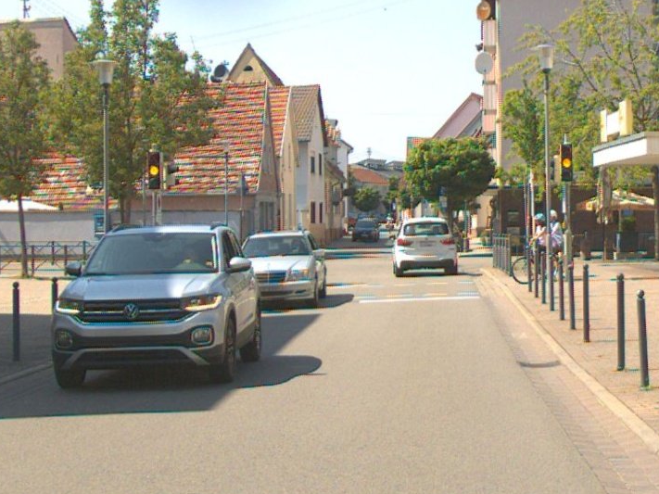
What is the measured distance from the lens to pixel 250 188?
216 ft

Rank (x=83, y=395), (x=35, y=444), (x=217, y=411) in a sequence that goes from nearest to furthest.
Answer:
1. (x=35, y=444)
2. (x=217, y=411)
3. (x=83, y=395)

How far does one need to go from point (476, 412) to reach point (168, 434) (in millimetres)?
2709

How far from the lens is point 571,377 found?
1605 centimetres

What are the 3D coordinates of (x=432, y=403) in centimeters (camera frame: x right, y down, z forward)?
(92, 133, 1343)

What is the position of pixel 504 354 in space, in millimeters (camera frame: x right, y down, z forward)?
(2206, 1293, 18834)

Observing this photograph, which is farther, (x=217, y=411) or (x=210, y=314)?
(x=210, y=314)

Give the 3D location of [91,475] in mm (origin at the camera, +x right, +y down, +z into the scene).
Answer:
(-1497, 1382, 9735)

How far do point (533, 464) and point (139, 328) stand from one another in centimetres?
575

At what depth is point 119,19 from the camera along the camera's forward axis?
39.7 meters

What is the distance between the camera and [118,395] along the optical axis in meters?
14.6

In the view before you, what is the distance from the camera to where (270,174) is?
228 ft

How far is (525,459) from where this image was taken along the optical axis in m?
9.94

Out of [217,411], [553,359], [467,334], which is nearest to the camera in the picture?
[217,411]

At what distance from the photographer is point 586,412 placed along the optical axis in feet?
42.9

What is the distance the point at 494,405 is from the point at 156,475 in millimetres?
4653

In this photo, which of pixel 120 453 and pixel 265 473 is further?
pixel 120 453

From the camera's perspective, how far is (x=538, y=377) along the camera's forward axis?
1617cm

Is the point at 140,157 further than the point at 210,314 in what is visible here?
Yes

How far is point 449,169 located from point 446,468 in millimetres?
55278

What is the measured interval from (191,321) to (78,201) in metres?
55.2

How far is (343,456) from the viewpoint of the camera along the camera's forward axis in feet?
33.3

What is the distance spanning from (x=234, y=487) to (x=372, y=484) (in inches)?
31.9
